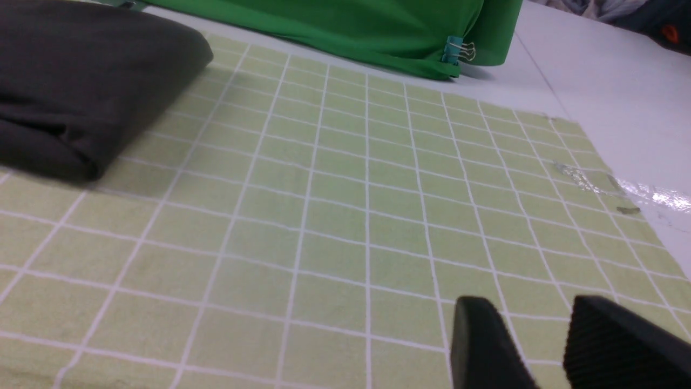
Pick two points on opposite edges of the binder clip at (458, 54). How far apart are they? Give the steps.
Real span ≈ 3.3 cm
Edges: (456, 64), (462, 38)
Apparent span = √((462 - 456)² + (64 - 38)²) = 27 px
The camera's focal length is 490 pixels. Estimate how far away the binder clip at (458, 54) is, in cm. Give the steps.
Depth = focal length × real span / apparent span = 490 × 3.3 / 27 = 59.9 cm
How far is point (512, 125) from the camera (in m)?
0.540
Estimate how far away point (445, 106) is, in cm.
54.6
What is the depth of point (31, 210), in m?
0.297
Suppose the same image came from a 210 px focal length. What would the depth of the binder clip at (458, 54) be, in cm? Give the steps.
Depth = focal length × real span / apparent span = 210 × 3.3 / 27 = 25.7 cm
